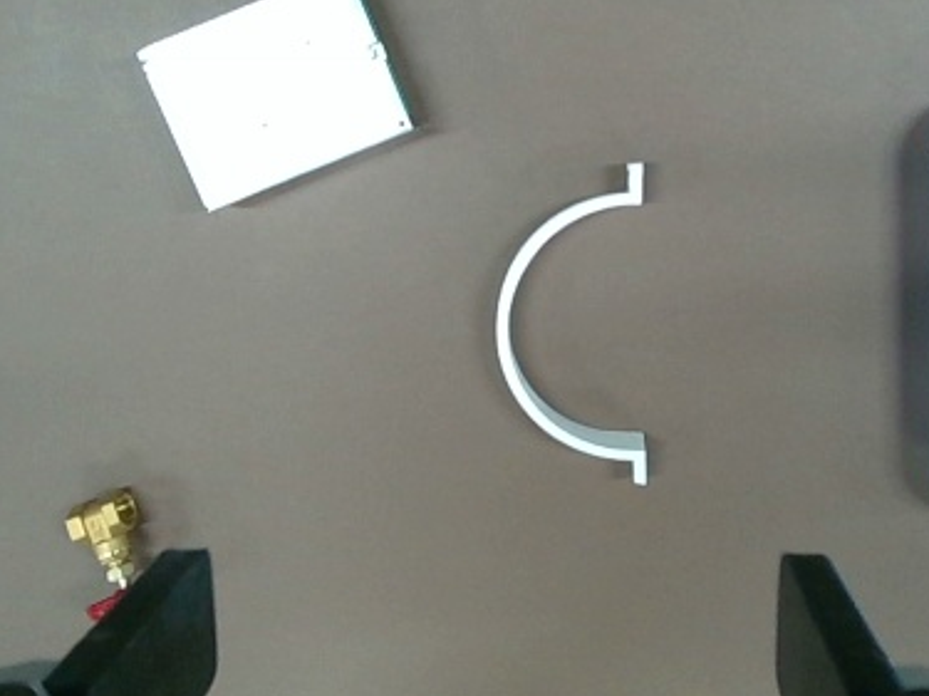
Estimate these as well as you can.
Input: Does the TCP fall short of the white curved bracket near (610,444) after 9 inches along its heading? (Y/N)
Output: Y
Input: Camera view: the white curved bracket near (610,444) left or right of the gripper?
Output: right
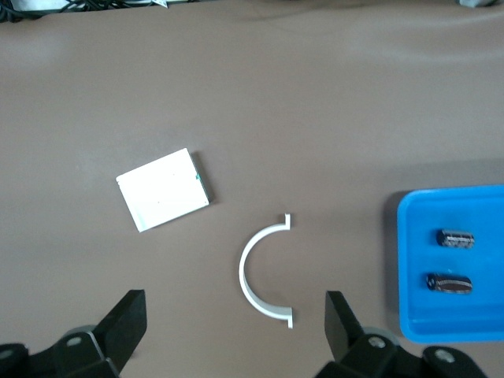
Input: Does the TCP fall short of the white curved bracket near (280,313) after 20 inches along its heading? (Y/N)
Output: N
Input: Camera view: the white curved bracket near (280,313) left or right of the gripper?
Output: right
